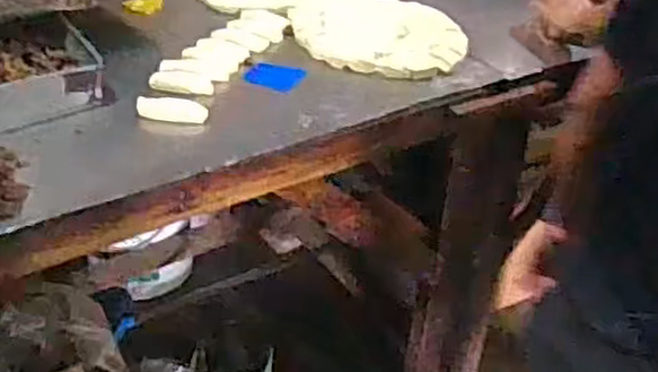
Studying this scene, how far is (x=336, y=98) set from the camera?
4.110ft

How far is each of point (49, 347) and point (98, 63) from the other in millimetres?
640

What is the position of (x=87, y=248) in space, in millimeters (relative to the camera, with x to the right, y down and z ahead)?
(-317, 81, 1021)

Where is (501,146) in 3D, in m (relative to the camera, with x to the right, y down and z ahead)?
(0.349, -0.080, 1.567)

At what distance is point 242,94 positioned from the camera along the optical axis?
49.35 inches

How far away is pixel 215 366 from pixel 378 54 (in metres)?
0.92

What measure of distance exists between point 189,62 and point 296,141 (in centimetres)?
28.2

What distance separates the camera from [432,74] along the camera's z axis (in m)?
1.30

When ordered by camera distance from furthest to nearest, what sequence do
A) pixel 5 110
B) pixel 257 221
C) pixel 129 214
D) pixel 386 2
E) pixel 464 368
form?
1. pixel 257 221
2. pixel 464 368
3. pixel 386 2
4. pixel 5 110
5. pixel 129 214

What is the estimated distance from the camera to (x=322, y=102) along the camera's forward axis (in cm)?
124.6

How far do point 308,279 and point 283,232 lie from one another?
0.443ft

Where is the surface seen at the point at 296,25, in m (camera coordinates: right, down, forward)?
(-0.061, -0.298, 1.441)

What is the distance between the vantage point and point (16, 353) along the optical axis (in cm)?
149.8

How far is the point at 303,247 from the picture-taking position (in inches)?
76.84

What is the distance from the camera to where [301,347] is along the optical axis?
1.92m

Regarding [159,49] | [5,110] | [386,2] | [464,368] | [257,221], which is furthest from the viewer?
[257,221]

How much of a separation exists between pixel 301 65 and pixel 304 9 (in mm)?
204

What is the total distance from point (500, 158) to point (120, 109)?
0.77m

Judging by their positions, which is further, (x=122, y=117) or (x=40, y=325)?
(x=40, y=325)

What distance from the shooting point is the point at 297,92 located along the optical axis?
4.158ft

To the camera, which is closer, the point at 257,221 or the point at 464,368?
the point at 464,368

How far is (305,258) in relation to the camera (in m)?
1.95

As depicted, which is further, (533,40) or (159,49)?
(533,40)
